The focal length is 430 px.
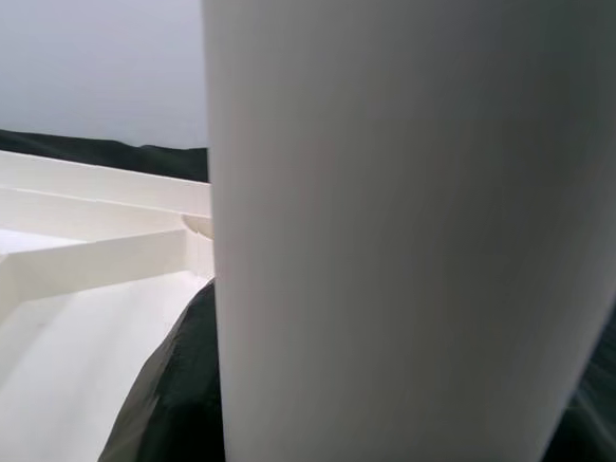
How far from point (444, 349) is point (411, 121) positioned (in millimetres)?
28

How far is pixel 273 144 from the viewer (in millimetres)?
49

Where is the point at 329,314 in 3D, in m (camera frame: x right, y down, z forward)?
(0.003, 0.010, 0.053)

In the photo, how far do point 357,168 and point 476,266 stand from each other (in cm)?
1.8

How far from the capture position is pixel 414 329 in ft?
0.171

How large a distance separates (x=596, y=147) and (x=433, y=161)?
1.7 centimetres

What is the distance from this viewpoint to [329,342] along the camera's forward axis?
5.4 centimetres

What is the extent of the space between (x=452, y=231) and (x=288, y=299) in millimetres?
21

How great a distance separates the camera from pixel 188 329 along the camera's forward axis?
0.067 metres

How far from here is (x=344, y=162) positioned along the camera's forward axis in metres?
0.046

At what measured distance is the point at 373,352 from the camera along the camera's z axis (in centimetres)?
5.4

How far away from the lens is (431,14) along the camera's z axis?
0.041 m

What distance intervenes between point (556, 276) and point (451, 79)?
2.7cm

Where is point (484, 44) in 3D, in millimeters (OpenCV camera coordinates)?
(17, -18, 41)

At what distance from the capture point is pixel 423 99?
4.3 centimetres

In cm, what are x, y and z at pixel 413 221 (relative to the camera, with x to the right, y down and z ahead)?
(1.2, -0.1, 4.7)

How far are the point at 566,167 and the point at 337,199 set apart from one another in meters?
0.024

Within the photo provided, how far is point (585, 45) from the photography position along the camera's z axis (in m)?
0.041
